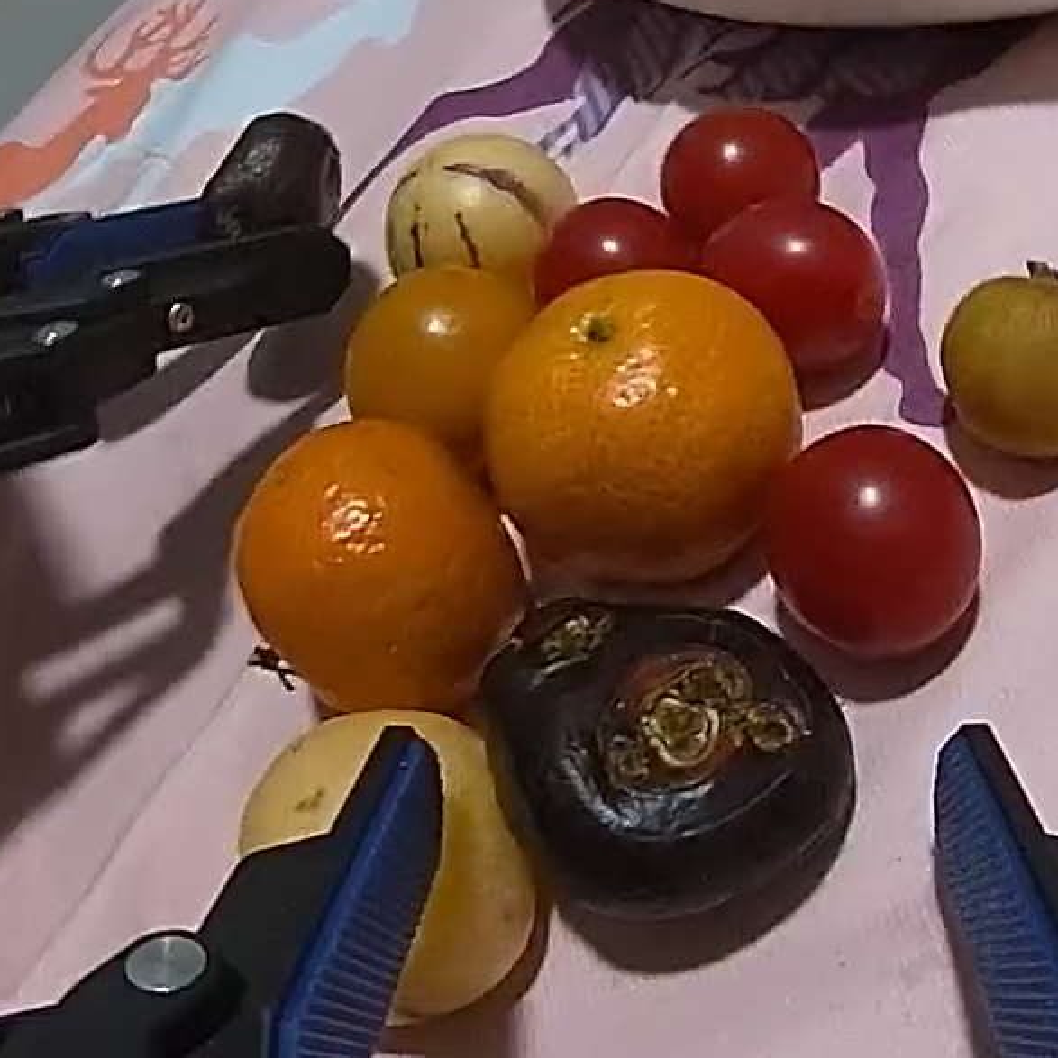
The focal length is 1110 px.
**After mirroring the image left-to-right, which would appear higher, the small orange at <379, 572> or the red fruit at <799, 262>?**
The red fruit

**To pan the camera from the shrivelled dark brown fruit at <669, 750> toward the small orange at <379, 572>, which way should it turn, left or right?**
Left

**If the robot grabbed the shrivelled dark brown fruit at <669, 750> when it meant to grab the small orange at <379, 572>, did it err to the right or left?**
Right

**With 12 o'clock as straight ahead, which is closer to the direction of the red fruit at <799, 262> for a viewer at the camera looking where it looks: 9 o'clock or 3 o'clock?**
3 o'clock

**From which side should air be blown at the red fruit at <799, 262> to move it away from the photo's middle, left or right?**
Left

